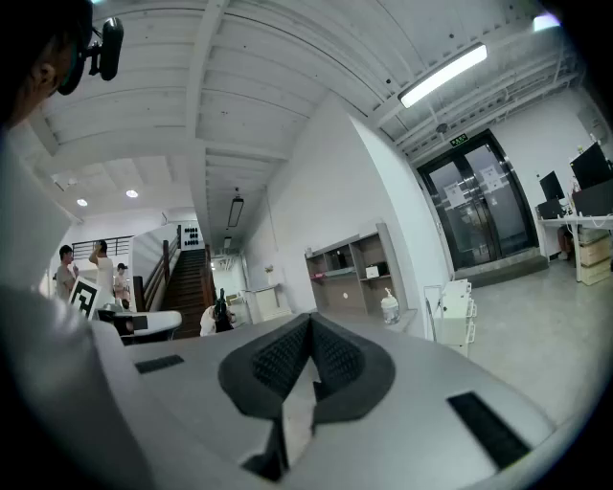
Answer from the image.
I'm trying to figure out if the spot at pixel (x=267, y=313) or the spot at pixel (x=392, y=322) is closer to the camera. Which? Use a full sentence.
Answer: Comparing how far the spot at pixel (x=267, y=313) and the spot at pixel (x=392, y=322) are from the camera, the nearer is the spot at pixel (x=392, y=322).
I'm trying to figure out if the spot at pixel (x=427, y=213) or the spot at pixel (x=340, y=259) is closer to the camera. Which? Use a full sentence.
Answer: Comparing how far the spot at pixel (x=427, y=213) and the spot at pixel (x=340, y=259) are from the camera, the nearer is the spot at pixel (x=340, y=259).
I'm trying to figure out if the spot at pixel (x=195, y=301) or the spot at pixel (x=434, y=218) is closer to the camera. Which? Use a full sentence.
Answer: Comparing how far the spot at pixel (x=195, y=301) and the spot at pixel (x=434, y=218) are from the camera, the nearer is the spot at pixel (x=434, y=218).
So how far is the spot at pixel (x=434, y=218) from the spot at pixel (x=340, y=259)? Use a full sentence.
Answer: Between the spot at pixel (x=434, y=218) and the spot at pixel (x=340, y=259), the distance is 2.39 m.
Checking: how far is the spot at pixel (x=263, y=260) from the spot at pixel (x=195, y=301)? Use a full sentence.
Answer: distance from the spot at pixel (x=263, y=260) to the spot at pixel (x=195, y=301) is roughly 2.14 m
What depth would a depth sensor at the camera report for the spot at pixel (x=263, y=260)? Use a full sentence.
Answer: Along the camera's viewing axis, the spot at pixel (x=263, y=260) is 3.10 m out.
How far do you reckon the spot at pixel (x=427, y=213) is from the spot at pixel (x=267, y=313)? Use a full sentence.
Answer: The estimated distance from the spot at pixel (x=267, y=313) to the spot at pixel (x=427, y=213) is 2.55 m.
